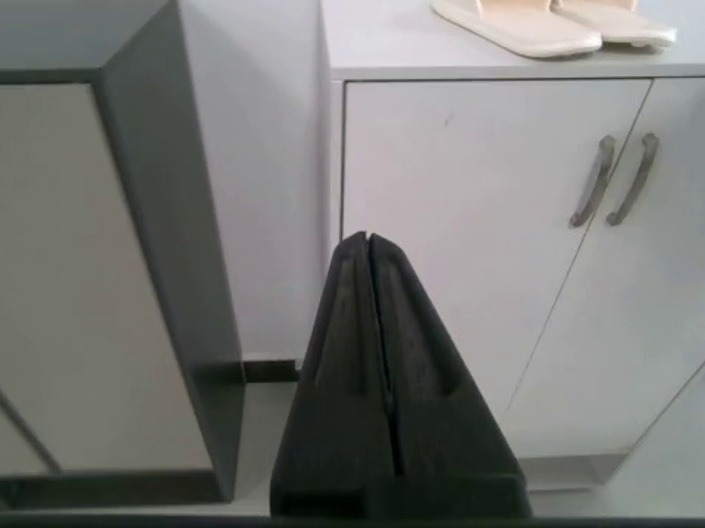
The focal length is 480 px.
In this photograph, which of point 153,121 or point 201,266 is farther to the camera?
point 201,266

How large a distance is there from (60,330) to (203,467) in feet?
1.078

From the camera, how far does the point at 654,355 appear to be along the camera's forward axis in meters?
0.628

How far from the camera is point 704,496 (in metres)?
0.867

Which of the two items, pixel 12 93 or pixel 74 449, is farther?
pixel 74 449

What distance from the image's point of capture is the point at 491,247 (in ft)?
1.590

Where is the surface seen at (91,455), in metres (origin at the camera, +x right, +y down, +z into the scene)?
(-0.385, 0.283, 0.681)

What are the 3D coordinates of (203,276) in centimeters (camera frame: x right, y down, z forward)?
(-21.4, 1.8, 67.8)

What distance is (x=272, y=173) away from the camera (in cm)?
72.9

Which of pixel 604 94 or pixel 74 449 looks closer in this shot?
pixel 604 94

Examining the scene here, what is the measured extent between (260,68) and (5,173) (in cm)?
34.6

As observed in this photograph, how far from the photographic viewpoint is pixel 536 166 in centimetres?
43.5

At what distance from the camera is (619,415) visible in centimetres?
71.8

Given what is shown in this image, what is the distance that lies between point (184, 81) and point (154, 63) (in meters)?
0.102

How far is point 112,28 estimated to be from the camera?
1.500 feet

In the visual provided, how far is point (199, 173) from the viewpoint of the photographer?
2.180 feet

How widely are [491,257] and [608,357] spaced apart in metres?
0.256

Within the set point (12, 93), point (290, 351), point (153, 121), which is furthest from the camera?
point (290, 351)

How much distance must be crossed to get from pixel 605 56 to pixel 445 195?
172 millimetres

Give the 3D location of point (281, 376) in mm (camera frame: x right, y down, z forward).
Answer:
(-153, 241, 1015)

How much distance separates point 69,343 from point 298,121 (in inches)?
16.36

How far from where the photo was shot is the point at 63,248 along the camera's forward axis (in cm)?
45.9

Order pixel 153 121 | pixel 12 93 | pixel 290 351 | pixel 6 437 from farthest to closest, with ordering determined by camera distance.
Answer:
pixel 290 351
pixel 6 437
pixel 153 121
pixel 12 93
